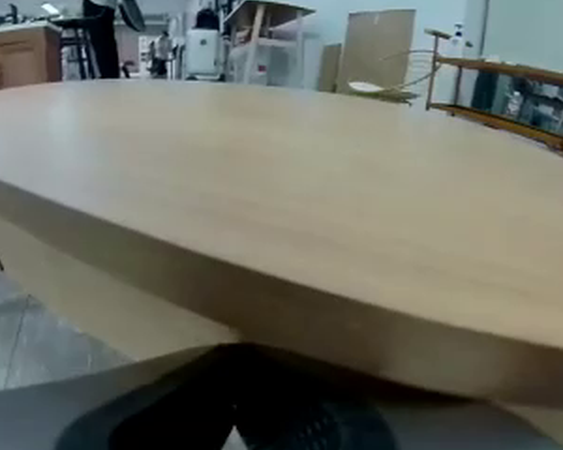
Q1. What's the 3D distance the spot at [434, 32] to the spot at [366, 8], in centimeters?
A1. approx. 96.1 cm

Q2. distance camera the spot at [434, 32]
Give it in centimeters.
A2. approx. 106.9 cm

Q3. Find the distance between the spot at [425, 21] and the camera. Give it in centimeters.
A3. approx. 140.3 cm

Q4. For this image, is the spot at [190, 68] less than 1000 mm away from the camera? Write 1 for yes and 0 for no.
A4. 0

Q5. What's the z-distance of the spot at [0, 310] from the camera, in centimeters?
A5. approx. 42.9 cm

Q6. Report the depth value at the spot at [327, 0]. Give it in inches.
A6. approx. 80.1 in

